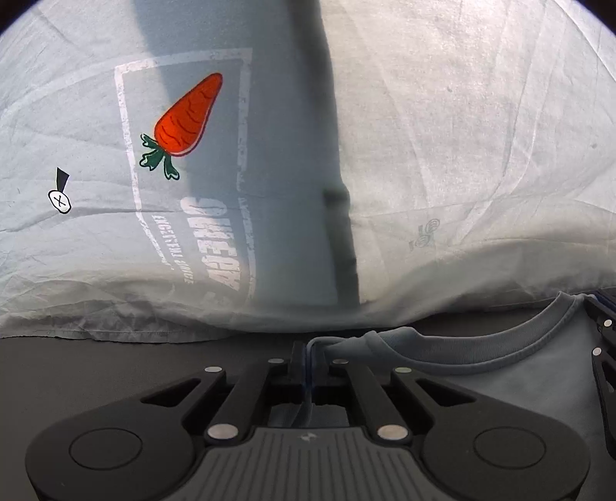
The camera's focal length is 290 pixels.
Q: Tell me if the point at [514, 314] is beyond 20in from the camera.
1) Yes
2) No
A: 2)
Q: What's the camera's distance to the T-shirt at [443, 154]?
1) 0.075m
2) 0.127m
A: 2)
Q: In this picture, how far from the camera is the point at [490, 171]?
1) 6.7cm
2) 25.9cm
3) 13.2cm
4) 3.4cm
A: 3)
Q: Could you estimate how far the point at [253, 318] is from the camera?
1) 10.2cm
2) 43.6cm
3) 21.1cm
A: 3)
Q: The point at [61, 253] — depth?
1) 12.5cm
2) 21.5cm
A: 2)
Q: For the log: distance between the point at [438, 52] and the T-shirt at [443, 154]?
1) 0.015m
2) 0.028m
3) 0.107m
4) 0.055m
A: 4)
